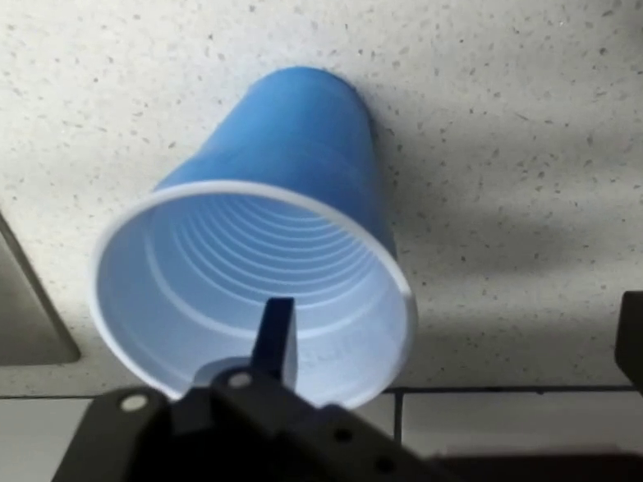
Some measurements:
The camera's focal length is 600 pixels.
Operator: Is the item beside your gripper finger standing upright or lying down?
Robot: It is lying on its side.
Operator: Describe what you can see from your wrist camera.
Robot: A blue plastic cup with a white interior lies on a pale speckled countertop, its open rim facing my camera. One of my black gripper fingers overlaps the cup's opening, and part of the other shows at the right edge. Light tiles run along the bottom, and the corner of a flat grey metallic-looking surface shows at the left.
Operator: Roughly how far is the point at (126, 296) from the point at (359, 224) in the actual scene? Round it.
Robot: Somewhere around 3 in.
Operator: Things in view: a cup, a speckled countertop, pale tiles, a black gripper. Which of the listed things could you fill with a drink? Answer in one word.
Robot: Cup
